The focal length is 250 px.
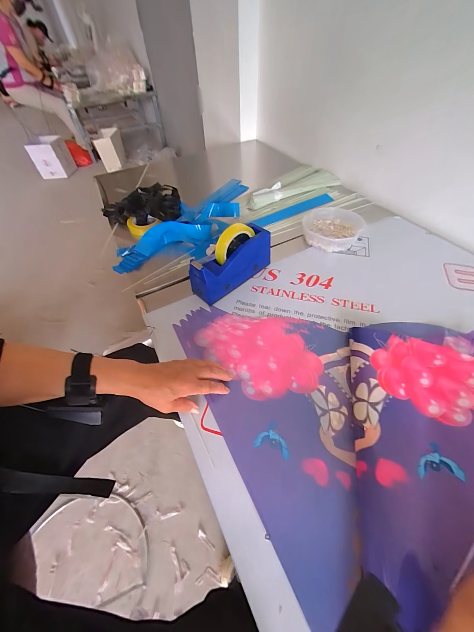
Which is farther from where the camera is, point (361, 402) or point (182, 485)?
point (182, 485)

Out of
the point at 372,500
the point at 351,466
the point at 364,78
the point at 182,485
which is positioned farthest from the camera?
the point at 182,485

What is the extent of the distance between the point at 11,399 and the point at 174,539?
61.2cm

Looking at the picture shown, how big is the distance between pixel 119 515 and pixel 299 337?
70.8 centimetres

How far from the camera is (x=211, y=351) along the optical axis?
485 millimetres

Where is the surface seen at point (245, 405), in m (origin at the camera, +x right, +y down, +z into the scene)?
(0.014, 0.150, 0.415)

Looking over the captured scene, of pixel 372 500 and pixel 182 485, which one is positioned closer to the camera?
pixel 372 500

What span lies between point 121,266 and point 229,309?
327 millimetres

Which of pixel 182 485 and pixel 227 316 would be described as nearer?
pixel 227 316

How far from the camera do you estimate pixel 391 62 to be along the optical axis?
404 millimetres

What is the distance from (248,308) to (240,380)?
17.1 cm

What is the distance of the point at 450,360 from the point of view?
0.429 m

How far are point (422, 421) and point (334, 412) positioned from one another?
0.400ft

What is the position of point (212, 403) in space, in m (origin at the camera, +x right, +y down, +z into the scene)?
(-0.042, 0.150, 0.425)

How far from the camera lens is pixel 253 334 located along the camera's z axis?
19.79 inches

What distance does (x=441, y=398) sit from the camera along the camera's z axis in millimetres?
386

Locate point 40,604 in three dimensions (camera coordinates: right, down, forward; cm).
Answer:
(-21.6, 31.9, 27.2)

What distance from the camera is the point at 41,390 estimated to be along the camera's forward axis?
307 millimetres

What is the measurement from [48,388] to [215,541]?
62.1 centimetres

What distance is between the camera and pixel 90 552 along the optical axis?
2.088 ft

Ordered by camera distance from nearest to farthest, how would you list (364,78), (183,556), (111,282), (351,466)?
(351,466) < (364,78) < (183,556) < (111,282)

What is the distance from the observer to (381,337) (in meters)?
0.446

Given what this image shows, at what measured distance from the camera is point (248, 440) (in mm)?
388
